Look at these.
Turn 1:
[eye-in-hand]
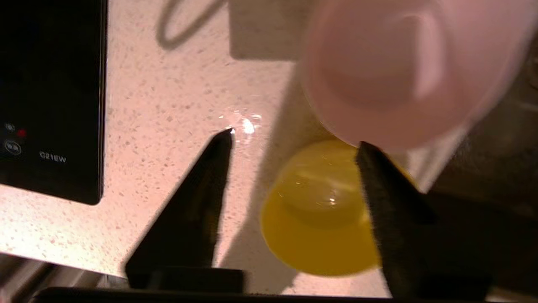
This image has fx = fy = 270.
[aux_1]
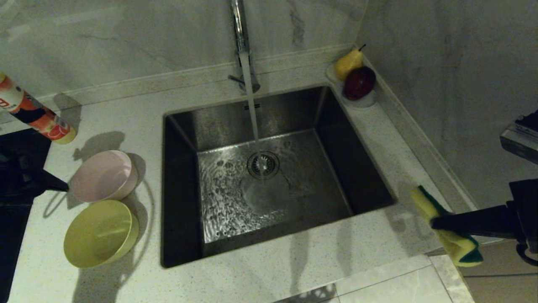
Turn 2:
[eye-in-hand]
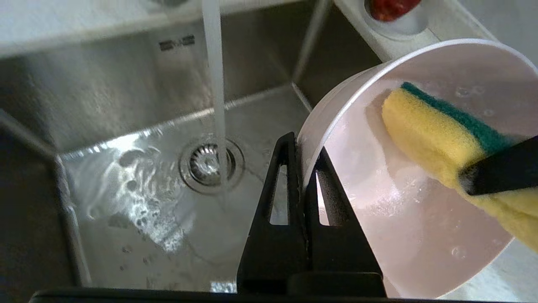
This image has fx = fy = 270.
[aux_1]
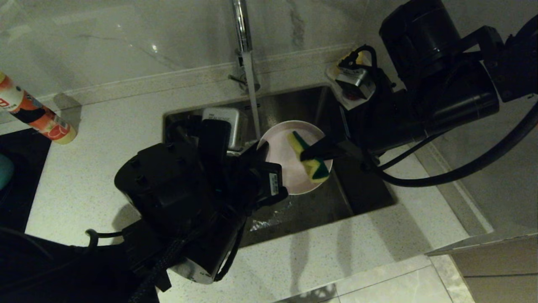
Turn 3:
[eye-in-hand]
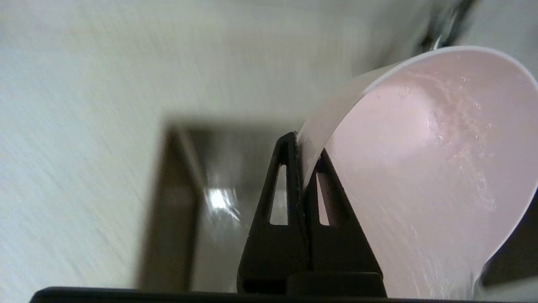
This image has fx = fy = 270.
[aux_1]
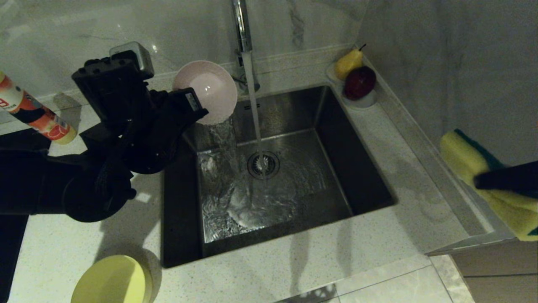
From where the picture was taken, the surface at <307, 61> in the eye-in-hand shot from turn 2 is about 53 cm away.
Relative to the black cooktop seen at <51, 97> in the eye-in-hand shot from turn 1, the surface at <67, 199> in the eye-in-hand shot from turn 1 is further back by 5 cm.
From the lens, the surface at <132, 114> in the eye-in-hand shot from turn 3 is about 28 cm away.
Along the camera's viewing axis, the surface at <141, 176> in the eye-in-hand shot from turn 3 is 27 cm out.
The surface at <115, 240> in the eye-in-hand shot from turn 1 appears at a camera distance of 31 cm.
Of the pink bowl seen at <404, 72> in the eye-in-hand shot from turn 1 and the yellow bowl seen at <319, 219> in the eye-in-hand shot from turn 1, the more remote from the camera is the yellow bowl.
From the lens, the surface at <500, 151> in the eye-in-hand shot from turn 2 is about 12 cm away.
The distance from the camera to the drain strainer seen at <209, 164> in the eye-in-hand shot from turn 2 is 50 cm.
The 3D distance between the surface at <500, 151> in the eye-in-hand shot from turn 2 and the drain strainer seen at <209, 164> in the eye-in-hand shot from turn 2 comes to 44 cm.
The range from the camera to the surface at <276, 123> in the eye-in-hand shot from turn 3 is 30 cm.
